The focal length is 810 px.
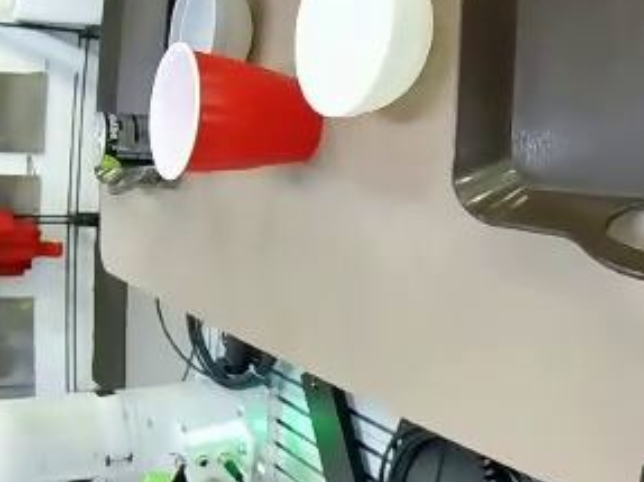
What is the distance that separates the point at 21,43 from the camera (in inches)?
152.71

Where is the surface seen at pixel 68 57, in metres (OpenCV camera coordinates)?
(-1.322, -0.946, 4.020)

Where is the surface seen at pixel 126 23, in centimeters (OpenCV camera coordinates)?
(-25.6, -28.1, 101.5)

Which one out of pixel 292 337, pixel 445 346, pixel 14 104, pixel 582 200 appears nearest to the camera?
pixel 582 200

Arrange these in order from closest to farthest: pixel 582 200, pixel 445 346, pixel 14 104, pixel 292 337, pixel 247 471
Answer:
pixel 582 200, pixel 445 346, pixel 292 337, pixel 247 471, pixel 14 104

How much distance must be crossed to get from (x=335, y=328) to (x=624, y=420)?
268 millimetres

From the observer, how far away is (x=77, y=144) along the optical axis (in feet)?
13.670

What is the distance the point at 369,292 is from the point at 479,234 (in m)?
0.121

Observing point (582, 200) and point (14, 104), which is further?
point (14, 104)

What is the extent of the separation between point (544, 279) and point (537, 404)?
2.62 inches

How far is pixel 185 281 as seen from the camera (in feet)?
2.830

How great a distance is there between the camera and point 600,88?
0.366 metres

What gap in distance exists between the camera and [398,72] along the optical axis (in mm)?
461

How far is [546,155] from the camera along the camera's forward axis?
0.399 metres

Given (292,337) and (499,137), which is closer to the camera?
(499,137)

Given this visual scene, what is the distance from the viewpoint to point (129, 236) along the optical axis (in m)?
1.053

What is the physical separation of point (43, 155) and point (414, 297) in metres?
3.943

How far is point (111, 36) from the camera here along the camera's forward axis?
107.4 centimetres

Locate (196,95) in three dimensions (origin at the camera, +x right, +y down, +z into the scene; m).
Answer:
(-0.086, -0.098, 0.543)

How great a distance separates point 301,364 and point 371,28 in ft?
0.943

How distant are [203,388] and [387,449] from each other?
0.368 m

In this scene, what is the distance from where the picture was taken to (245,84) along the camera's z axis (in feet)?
1.852

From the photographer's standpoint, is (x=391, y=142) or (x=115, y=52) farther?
(x=115, y=52)
